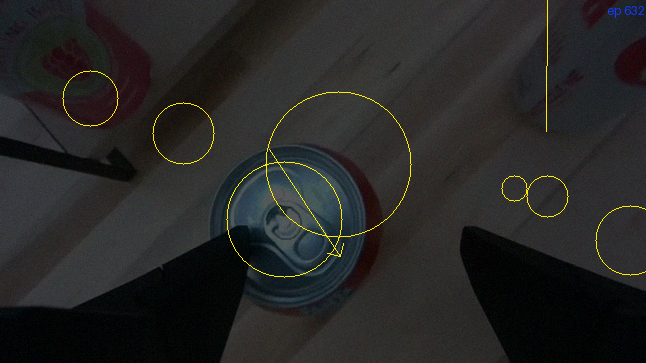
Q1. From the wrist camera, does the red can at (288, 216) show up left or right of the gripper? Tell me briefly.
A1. Left, I think.

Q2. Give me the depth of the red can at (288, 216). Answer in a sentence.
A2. I'd say 108 millimetres.

